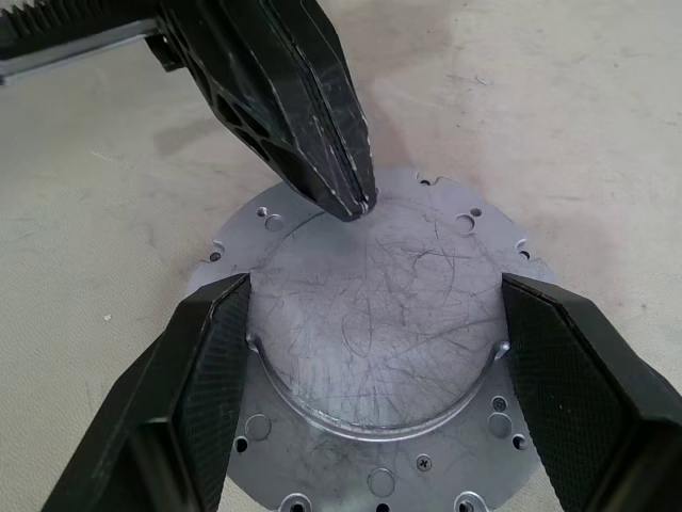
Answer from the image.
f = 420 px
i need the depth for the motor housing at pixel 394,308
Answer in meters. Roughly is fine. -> The distance between the lens and the motor housing at pixel 394,308 is 0.10 m.
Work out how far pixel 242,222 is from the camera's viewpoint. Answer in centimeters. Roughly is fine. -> The estimated depth of pixel 242,222 from the camera is 12 cm.
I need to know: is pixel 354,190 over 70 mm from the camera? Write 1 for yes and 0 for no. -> 1
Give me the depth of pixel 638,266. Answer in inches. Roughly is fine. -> In camera coordinates, pixel 638,266 has a depth of 5 in.
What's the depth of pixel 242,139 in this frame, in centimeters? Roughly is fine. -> Pixel 242,139 is at a depth of 10 cm.
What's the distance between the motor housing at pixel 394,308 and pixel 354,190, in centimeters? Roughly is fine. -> Measured in 3D, the distance from the motor housing at pixel 394,308 to pixel 354,190 is 3 cm.
